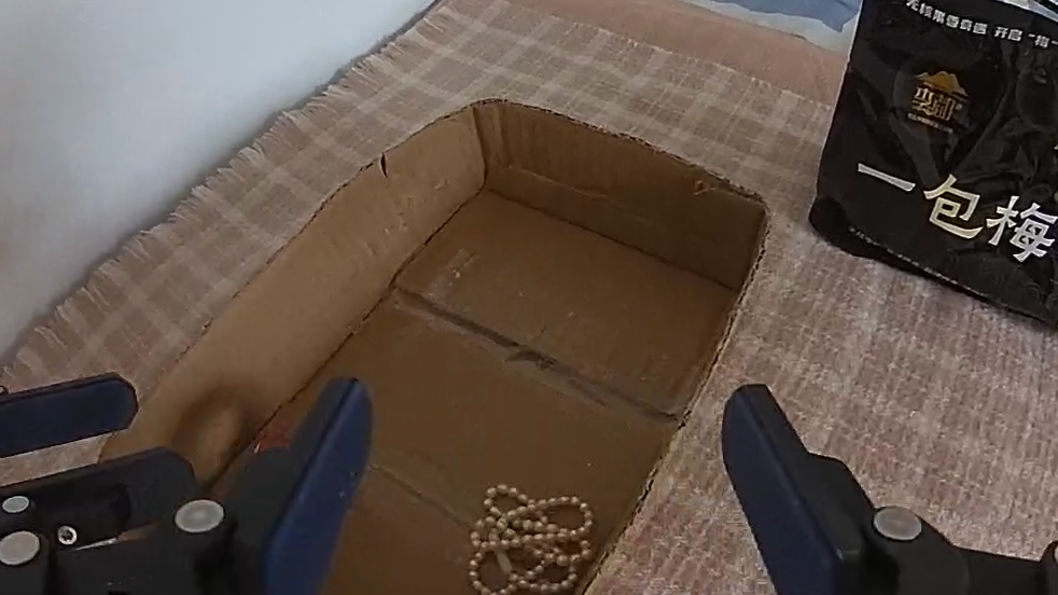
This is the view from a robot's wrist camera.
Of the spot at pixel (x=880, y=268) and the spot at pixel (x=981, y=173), the spot at pixel (x=981, y=173) is higher.
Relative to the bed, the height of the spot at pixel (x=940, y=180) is six centimetres.
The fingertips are fourteen centimetres off the bed.
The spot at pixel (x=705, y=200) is five centimetres above the bed.
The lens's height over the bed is twenty-six centimetres.
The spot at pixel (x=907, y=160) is six centimetres above the bed.
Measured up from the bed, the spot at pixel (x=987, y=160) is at eight centimetres.
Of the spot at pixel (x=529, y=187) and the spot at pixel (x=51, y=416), the spot at pixel (x=51, y=416) is higher.
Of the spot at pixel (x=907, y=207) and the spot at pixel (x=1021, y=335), the spot at pixel (x=1021, y=335) is lower.
